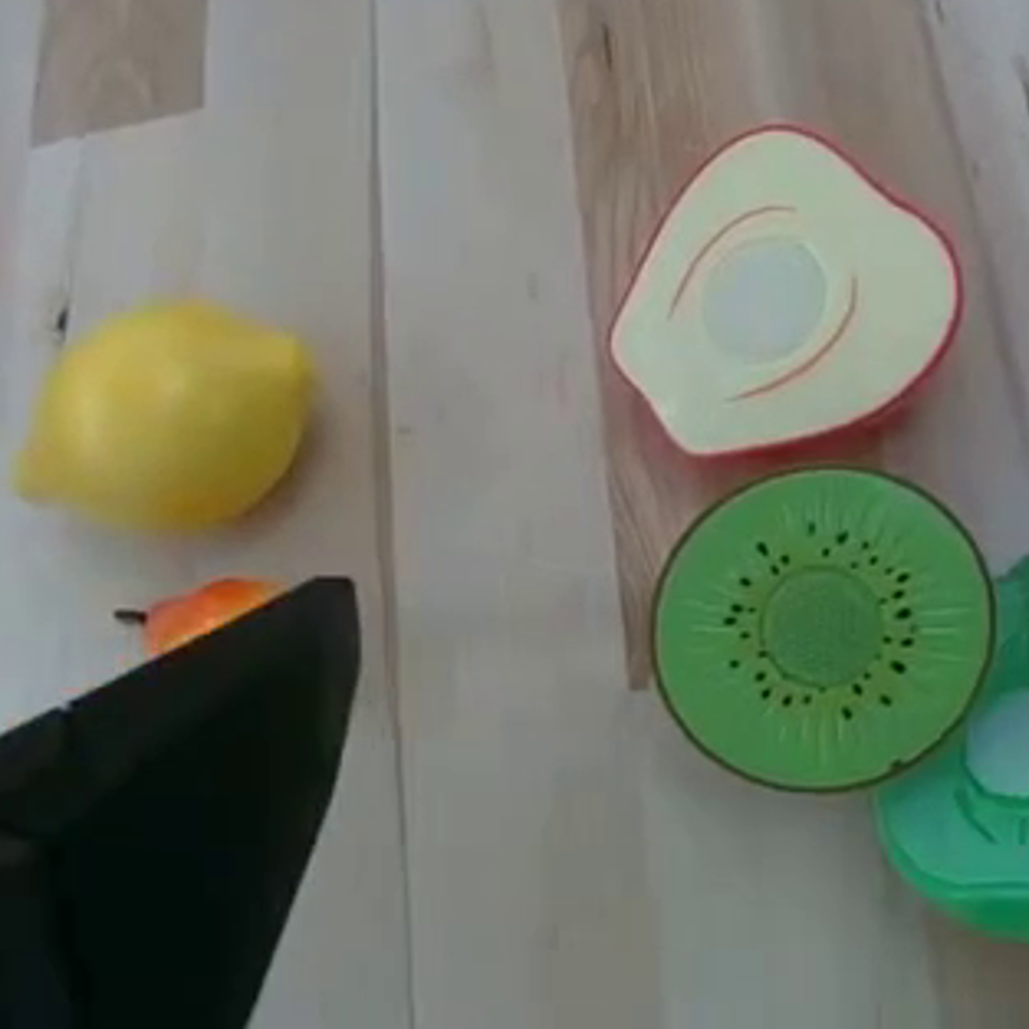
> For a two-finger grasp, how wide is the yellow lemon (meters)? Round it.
0.04
